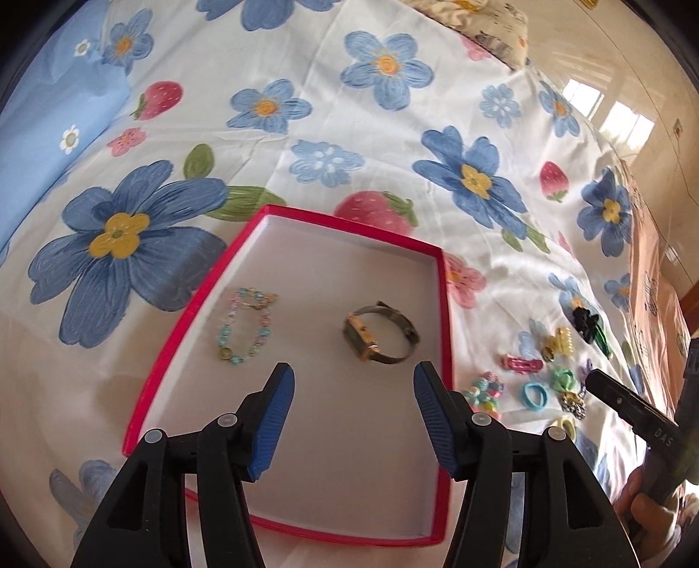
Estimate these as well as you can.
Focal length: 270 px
Which is further into the scene, the spot at pixel (224,295) or the spot at pixel (561,239)?
The spot at pixel (561,239).
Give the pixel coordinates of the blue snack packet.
The camera can't see the blue snack packet from here.
Please report the distance between the lens and the spot at pixel (448,221). Round it.
37 centimeters.
Is the gap between the camera and the red box near (442,307) smaller than 40 centimeters?
Yes.
